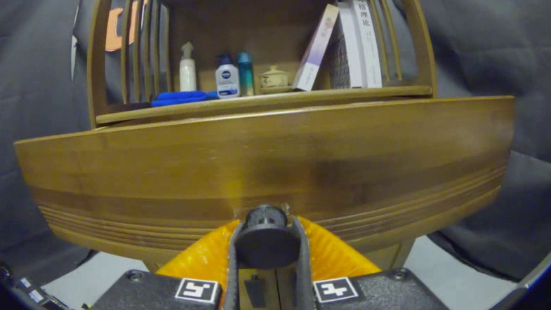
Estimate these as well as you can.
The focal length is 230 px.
sensor-to-drawer @ (266, 170) distance	14.6 centimetres.
the small blue-capped bottle @ (227, 77) z-depth	54.6 centimetres.
the small lidded pot @ (274, 79) depth from viewpoint	51.4 centimetres.
Distance (the drawer @ (266, 170), the small blue-capped bottle @ (227, 77))	48.1 centimetres.
the dark round knob @ (267, 238) depth (from camera)	11.2 centimetres.
